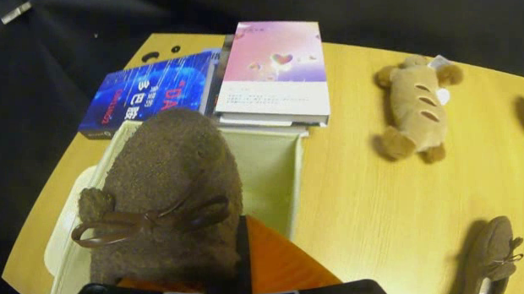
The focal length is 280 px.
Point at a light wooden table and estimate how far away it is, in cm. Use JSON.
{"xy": [378, 217], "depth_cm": 33.0}
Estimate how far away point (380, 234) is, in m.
0.311
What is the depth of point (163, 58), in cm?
68.0
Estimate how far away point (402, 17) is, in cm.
53.1
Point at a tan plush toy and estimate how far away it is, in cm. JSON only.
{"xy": [416, 107], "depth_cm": 37.1}
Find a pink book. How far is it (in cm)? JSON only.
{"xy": [275, 69], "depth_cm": 42.0}
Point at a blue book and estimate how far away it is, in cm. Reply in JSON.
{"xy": [149, 92], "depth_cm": 49.4}
